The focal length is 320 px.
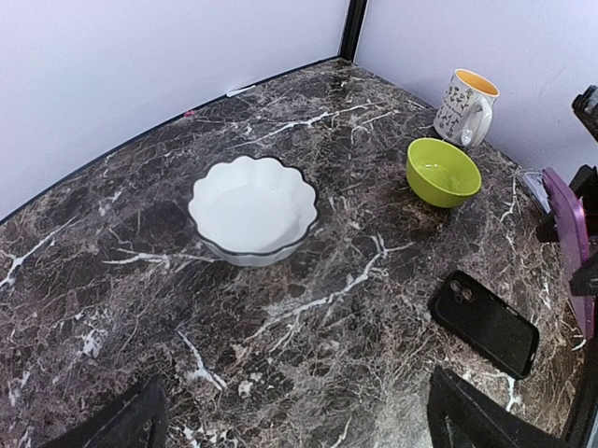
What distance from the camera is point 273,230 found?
35.4 centimetres

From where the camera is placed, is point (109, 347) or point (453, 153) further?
point (453, 153)

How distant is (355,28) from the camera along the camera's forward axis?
67.4cm

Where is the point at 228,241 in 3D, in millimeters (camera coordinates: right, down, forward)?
(-67, 17, 340)

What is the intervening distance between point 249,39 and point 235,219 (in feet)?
1.22

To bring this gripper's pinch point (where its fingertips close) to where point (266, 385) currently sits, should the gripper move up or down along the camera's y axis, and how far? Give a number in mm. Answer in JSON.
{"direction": "down", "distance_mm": 89}

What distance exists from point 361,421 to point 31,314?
35.9 cm

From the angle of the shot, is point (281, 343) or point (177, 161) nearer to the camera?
point (281, 343)

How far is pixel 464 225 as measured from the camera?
1.319ft

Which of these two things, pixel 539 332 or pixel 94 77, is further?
pixel 94 77

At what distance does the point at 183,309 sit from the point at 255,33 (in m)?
0.49

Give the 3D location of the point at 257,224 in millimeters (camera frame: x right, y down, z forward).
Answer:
(-38, -1, 357)

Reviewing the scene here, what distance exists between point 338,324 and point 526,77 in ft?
1.95

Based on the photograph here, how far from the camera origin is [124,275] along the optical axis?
31.0 cm

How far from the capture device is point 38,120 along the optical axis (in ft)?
1.06

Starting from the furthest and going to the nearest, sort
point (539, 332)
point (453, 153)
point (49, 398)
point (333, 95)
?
1. point (333, 95)
2. point (453, 153)
3. point (539, 332)
4. point (49, 398)

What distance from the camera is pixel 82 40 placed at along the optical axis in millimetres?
308

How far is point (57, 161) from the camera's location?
1.253 ft

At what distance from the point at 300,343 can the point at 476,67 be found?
0.63m

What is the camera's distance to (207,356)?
0.894 feet

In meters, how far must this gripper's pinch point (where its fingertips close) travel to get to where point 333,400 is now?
0.20

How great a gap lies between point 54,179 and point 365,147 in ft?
1.59

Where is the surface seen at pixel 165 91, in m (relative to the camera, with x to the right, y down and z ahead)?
(-0.204, -0.219, 0.464)

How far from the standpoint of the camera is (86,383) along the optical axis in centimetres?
23.6

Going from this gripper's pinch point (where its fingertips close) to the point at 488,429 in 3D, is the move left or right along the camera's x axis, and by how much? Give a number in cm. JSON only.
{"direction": "right", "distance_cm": 4.5}

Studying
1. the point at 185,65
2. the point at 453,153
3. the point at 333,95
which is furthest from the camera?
the point at 333,95

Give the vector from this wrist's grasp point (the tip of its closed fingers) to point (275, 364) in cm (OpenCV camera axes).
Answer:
(-1.7, 7.3, 18.3)
